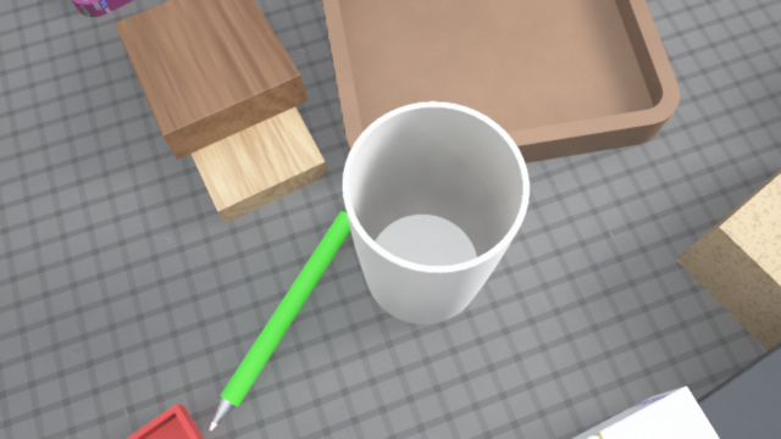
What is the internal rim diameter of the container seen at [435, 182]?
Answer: 2 inches
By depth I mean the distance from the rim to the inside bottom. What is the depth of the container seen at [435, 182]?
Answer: 4 inches
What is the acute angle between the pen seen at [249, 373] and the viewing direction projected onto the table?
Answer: 30°
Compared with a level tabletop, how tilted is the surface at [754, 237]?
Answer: 0°
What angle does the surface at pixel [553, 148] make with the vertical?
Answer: 0°
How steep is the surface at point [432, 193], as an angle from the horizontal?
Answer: 87°
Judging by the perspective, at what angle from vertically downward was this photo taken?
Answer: 21°
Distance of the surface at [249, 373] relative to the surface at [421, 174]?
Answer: 4 inches
